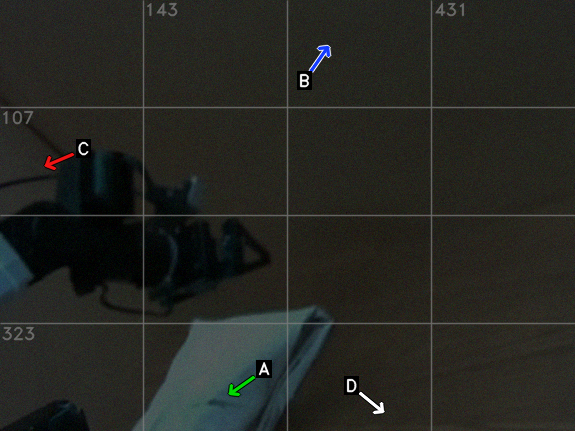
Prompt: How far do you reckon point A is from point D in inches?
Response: 9.6 in

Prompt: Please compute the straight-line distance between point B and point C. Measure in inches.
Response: 26.0 in

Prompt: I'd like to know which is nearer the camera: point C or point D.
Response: point D

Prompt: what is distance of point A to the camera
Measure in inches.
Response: 33.3 in

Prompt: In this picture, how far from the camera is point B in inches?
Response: 31.3 in

